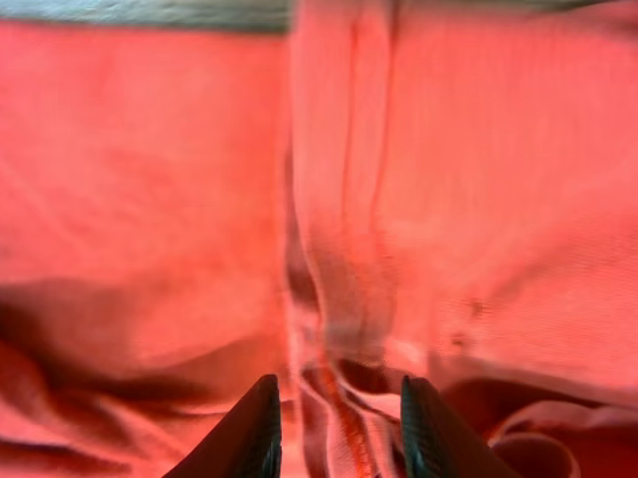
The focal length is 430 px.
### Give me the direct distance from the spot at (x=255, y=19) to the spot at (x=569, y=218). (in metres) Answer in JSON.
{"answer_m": 0.080}

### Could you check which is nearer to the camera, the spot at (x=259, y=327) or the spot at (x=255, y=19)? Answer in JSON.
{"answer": "spot at (x=255, y=19)"}

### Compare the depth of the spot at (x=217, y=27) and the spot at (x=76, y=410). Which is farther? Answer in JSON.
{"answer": "spot at (x=76, y=410)"}

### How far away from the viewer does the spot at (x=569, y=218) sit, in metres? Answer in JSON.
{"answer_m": 0.091}

